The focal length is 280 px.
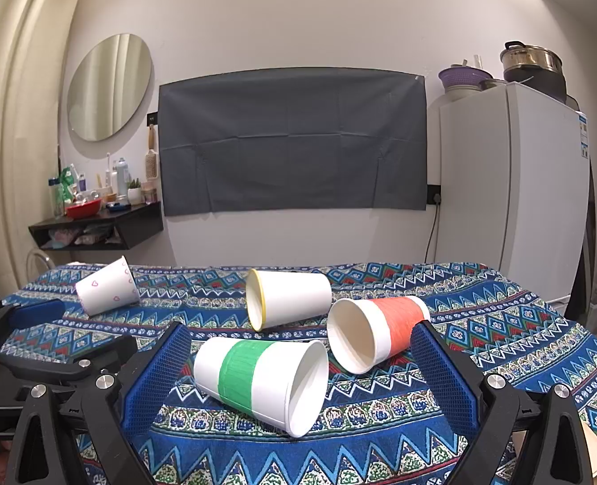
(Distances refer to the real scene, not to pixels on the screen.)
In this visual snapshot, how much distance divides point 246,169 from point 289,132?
0.224 m

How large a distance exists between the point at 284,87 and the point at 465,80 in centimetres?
70.3

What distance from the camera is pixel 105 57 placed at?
876 mm

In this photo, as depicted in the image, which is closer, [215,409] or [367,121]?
[215,409]

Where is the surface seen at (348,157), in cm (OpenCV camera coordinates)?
(19.8, -33.6, 104.1)

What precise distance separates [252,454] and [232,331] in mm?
168

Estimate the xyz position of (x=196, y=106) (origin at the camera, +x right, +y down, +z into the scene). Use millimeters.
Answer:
(-421, -568, 988)

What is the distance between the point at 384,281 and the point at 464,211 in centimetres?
68.7

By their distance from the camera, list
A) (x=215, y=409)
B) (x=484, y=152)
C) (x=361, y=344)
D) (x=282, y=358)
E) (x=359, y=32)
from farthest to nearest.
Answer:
1. (x=359, y=32)
2. (x=484, y=152)
3. (x=361, y=344)
4. (x=215, y=409)
5. (x=282, y=358)

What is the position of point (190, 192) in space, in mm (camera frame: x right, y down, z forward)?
(-456, -211, 1083)

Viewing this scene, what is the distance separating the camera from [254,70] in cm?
95.1

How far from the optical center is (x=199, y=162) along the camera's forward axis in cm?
104.9

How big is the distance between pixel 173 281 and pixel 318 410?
1.147ft

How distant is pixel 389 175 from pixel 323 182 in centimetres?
27.5

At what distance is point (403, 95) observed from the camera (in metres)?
0.969

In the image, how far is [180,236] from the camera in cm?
113.7

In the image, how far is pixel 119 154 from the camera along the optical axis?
103.2 centimetres

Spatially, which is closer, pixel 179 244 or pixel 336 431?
pixel 336 431

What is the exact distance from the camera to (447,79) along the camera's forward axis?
0.811m

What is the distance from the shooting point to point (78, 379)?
85 millimetres

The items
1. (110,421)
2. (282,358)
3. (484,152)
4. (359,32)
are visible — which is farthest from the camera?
(359,32)

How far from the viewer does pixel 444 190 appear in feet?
3.386

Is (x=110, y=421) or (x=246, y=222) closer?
(x=110, y=421)
